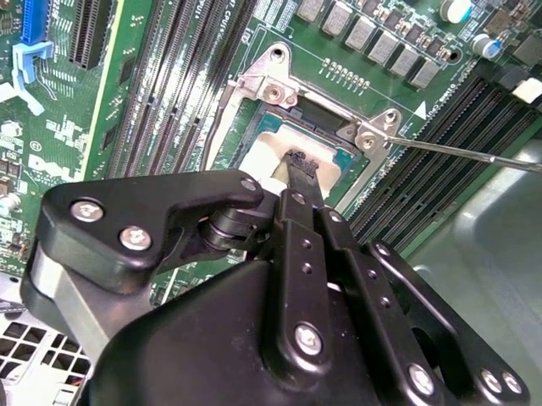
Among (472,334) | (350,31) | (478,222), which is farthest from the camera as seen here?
(478,222)

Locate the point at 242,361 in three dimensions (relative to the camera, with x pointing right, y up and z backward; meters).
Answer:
(-0.005, -0.029, -0.060)

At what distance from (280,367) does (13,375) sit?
0.25m

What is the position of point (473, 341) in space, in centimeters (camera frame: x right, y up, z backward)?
(5.6, -3.9, -9.2)

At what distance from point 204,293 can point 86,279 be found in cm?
2.4

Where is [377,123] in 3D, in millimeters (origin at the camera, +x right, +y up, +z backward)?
(47, 34, -146)

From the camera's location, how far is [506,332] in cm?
13.1

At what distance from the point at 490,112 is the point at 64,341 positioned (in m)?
0.31

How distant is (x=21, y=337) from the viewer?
0.781ft

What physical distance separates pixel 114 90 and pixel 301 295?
0.10 metres

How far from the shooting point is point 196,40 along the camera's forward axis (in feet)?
0.42

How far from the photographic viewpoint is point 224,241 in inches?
4.41

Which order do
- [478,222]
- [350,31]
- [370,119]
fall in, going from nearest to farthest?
1. [350,31]
2. [370,119]
3. [478,222]

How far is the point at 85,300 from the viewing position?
65 millimetres

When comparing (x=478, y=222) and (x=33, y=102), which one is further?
(x=478, y=222)

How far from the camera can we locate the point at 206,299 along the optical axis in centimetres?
6.9

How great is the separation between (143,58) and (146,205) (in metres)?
0.08

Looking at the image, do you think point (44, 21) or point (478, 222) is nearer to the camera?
point (44, 21)

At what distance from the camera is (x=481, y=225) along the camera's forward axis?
0.533ft

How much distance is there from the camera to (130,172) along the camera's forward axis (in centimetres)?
15.9

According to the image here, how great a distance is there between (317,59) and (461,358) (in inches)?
4.38

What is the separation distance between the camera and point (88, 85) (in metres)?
0.14

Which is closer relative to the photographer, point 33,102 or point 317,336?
point 317,336
